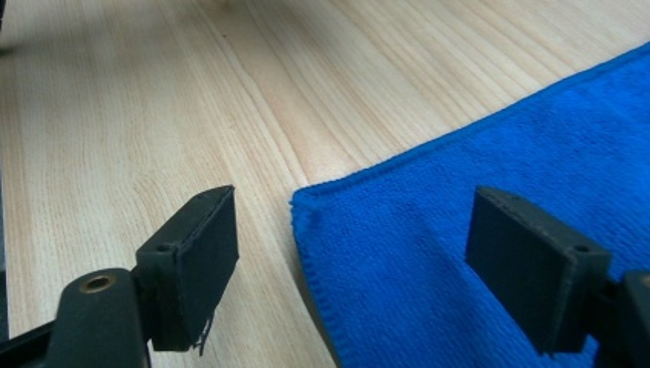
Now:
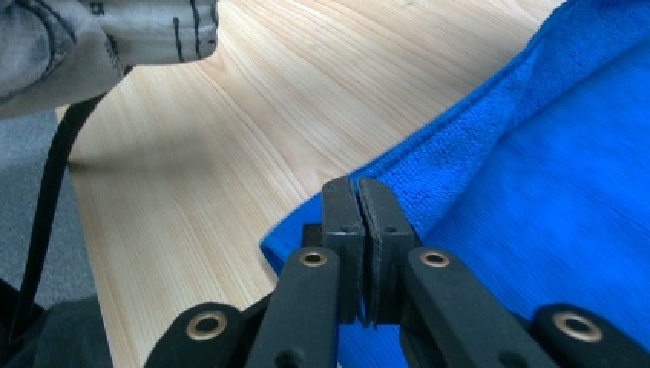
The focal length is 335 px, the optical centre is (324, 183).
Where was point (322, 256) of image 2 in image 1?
on the gripper
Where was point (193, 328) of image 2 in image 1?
on the gripper
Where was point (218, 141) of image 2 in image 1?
[207, 111]
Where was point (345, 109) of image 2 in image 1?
[386, 90]
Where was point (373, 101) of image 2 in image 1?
[425, 84]
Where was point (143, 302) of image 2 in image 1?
hidden
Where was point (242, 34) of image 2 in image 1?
out of view
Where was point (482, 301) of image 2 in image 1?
on the gripper
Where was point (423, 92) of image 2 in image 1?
[495, 81]
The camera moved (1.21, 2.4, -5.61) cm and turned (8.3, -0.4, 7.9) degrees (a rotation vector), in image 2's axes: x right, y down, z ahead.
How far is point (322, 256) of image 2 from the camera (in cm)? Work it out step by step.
Same point in image 1: it moves with the camera, so can't triangulate
Depth ~ 7.0 cm
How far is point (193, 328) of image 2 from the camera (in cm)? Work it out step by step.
Same point in image 1: it moves with the camera, so can't triangulate
Depth ~ 5.5 cm
